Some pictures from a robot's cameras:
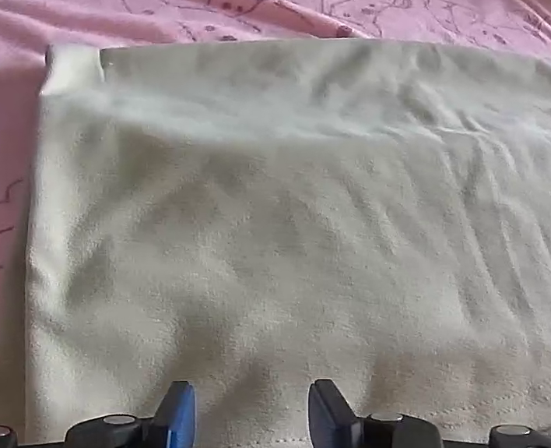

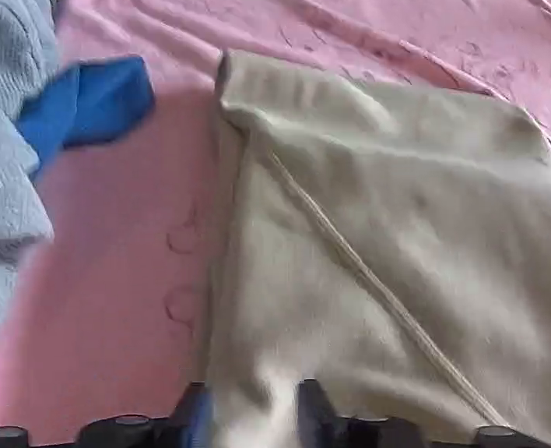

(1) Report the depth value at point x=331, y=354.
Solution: around 7.9 in
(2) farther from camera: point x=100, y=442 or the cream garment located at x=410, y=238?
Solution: the cream garment located at x=410, y=238
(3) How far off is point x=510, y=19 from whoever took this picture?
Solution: around 19.8 in
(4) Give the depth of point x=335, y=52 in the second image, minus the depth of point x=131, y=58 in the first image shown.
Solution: 3.6 in
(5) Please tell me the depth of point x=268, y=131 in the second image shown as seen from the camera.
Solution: around 10.2 in
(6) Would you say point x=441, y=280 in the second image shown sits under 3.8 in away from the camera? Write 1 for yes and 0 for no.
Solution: 0
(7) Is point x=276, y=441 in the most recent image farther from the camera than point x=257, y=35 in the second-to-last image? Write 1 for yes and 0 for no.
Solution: 0
